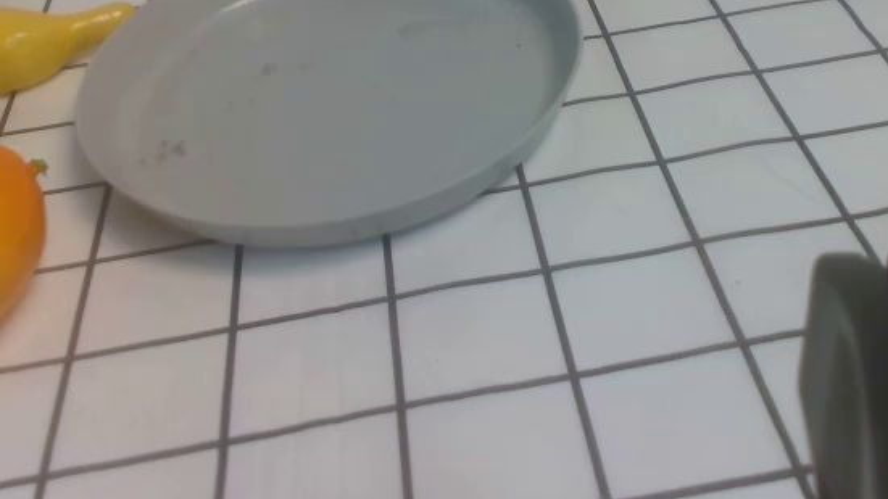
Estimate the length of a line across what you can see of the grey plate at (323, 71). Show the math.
Physical size ≈ 19.3 cm
Edges: (79, 139), (580, 39)
Apparent size = √((580 − 79)² + (139 − 39)²) = 511 px
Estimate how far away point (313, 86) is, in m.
0.400
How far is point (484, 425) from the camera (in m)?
0.276
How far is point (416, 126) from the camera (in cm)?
37.6
